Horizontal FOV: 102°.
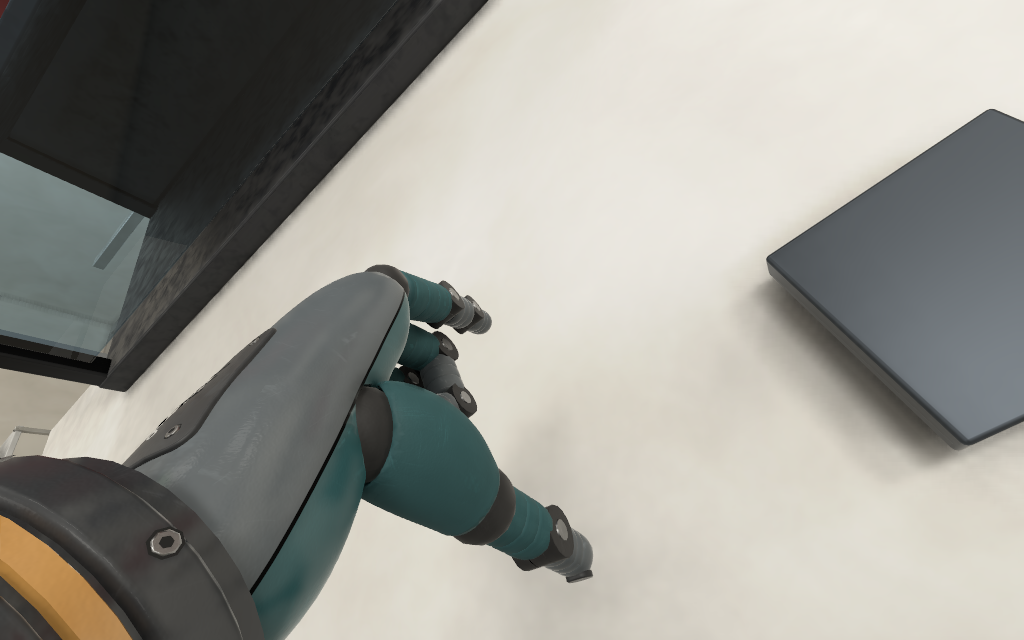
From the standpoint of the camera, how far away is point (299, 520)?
0.070 metres

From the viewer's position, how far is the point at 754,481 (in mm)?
271

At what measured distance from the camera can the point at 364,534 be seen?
1.463 feet

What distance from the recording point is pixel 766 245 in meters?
0.319

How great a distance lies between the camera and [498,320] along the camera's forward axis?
448mm

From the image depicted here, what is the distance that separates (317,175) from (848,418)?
917 mm

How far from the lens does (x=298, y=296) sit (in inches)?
29.02

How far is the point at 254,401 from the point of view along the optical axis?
3.11 inches

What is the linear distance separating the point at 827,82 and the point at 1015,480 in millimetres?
301

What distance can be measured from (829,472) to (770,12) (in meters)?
0.409

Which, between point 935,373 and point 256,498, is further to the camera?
point 935,373

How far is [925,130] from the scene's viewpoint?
0.287 m

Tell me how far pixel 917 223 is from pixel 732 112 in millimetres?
193

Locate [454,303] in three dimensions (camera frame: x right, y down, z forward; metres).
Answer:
(-0.025, -0.007, 0.179)

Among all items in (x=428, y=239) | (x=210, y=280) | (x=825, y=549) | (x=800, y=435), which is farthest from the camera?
(x=210, y=280)

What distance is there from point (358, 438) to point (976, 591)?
304 mm

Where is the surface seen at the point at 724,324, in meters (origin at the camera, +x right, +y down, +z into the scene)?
(0.160, 0.003, 0.316)

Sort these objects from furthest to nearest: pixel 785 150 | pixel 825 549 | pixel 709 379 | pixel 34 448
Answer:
pixel 34 448
pixel 785 150
pixel 709 379
pixel 825 549

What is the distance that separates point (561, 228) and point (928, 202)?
0.911ft

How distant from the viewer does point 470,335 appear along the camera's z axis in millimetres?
463

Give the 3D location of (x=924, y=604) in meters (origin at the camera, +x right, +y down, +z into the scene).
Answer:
(0.209, 0.144, 0.212)

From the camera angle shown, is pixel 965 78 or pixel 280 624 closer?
pixel 280 624

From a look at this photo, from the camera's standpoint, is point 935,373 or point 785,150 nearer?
point 935,373
